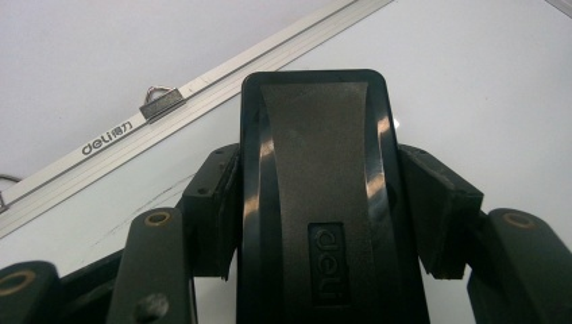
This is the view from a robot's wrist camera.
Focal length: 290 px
Q1. Work out how far the black whiteboard eraser at 317,203 is from point 402,297.
A1. 0.029 m

Q2. For point 55,141 and the black whiteboard eraser at 317,203, how much farther from the camera is the first?
A2. 0.063 m

Q3. Is point 541,145 nearer to the point the photo was taken from than point 162,57?
A3. yes

Q4. In this image, is the metal hanging clip at 161,101 over 0.06 m away from the camera?
A4. yes

Q5. From this vantage point, how far off is point 286,43?
A5. 0.142 m

Q6. Identify whichever of point 262,95 and point 524,54 lies farther from the camera.
A6. point 524,54

